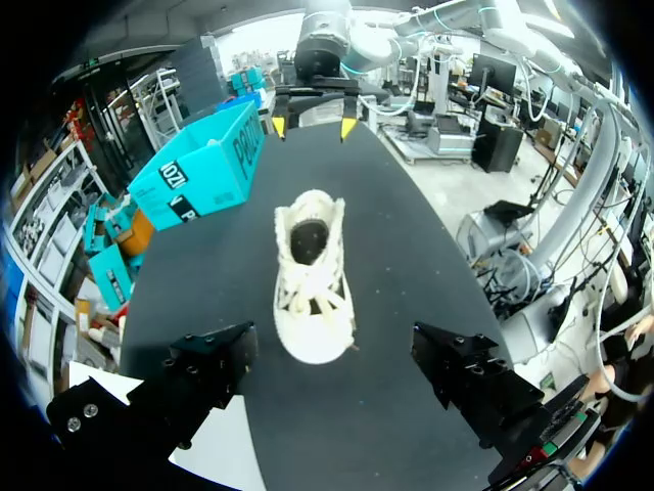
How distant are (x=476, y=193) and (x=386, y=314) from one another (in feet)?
5.73

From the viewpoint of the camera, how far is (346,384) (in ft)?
0.73

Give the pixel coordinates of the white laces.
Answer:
(311,298)

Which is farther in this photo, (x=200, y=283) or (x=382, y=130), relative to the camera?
(x=382, y=130)

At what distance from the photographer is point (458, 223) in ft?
4.28

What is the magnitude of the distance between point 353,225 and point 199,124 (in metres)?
0.69

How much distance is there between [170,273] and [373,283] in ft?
1.29

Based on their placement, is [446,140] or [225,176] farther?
[446,140]

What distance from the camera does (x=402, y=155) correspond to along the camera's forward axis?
6.074 feet

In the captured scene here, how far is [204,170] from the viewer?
0.36m

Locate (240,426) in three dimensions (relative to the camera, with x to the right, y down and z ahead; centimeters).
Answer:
(-11.5, 21.7, 18.5)

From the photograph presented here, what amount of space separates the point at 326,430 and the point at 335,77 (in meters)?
0.49

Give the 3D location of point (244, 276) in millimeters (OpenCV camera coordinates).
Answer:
(-144, 41, 330)

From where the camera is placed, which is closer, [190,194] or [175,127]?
[190,194]

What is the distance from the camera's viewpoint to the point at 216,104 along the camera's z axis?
1.16 metres

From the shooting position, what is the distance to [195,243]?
0.39m

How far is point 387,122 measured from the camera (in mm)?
2378

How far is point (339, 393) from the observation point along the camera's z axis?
216 mm
